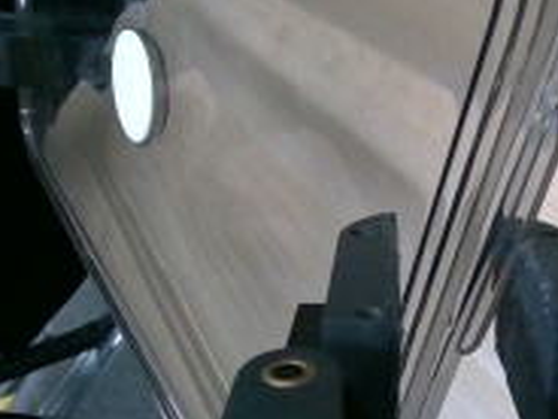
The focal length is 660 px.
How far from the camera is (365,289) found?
0.08 metres

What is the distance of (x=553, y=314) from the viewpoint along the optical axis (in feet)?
0.24

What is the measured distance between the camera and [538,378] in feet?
0.25

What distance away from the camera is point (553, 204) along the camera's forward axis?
180 mm
